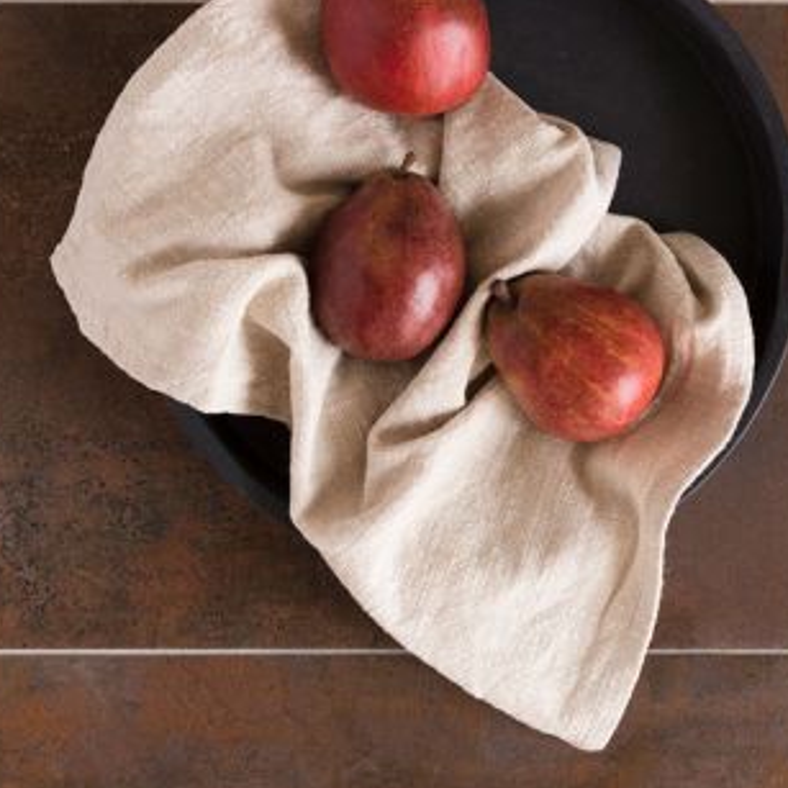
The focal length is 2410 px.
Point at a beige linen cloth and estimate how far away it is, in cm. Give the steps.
Position in the image: (432, 424)
Edges: (147, 62), (648, 640)
Size in pixels = √((648 - 147)² + (640 - 62)²) = 765 px
True size ≈ 31.7 cm
Distance = focal length · true size / size in pixels = 2410 · 31.7 / 765 = 99.9 cm
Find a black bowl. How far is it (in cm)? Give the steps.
Position in the image: (617, 93)
Edges: (257, 499), (709, 6)
Size in pixels = √((709 - 257)² + (499 - 6)²) = 669 px
True size ≈ 28.8 cm
Distance = focal length · true size / size in pixels = 2410 · 28.8 / 669 = 103.7 cm
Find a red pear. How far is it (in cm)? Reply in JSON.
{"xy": [404, 24], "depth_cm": 96.3}
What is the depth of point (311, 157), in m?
1.00
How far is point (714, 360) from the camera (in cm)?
100.1
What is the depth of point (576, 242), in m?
0.99
